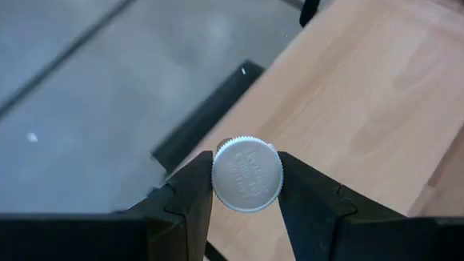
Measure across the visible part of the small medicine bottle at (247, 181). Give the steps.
True size: about 2.7 cm
Opposite edges: (247, 136), (247, 212)
Apparent size = 212 - 136 = 76 px
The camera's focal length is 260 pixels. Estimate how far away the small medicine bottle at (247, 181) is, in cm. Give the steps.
Depth = focal length * true size / apparent size = 260 * 2.7 / 76 = 9.2 cm
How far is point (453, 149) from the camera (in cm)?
40.3
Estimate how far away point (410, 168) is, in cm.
26.0
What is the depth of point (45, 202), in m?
1.257
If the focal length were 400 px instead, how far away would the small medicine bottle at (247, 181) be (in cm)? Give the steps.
Depth = focal length * true size / apparent size = 400 * 2.7 / 76 = 14.2 cm
